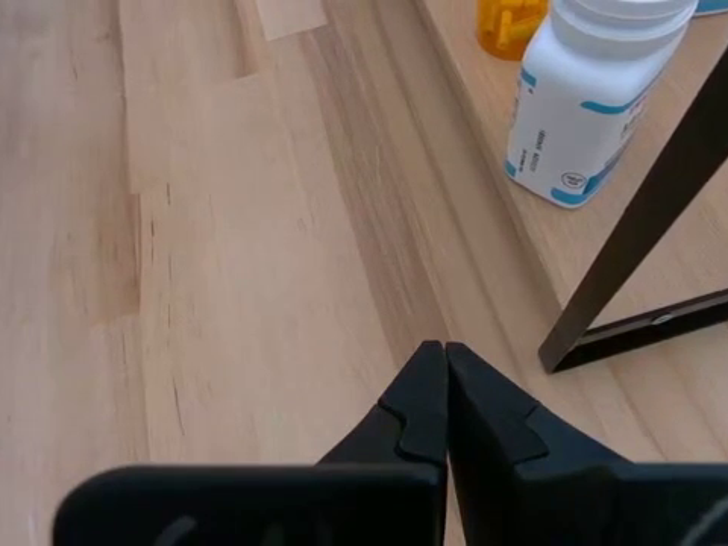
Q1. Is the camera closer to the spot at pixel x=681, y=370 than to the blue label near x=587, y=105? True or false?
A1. False.

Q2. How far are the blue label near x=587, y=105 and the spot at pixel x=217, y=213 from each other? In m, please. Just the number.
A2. 0.193

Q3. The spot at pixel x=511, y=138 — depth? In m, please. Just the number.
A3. 0.181

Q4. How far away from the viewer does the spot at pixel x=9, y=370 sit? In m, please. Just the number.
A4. 0.246

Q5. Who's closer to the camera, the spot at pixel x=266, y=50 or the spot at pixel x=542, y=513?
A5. spot at pixel x=542, y=513

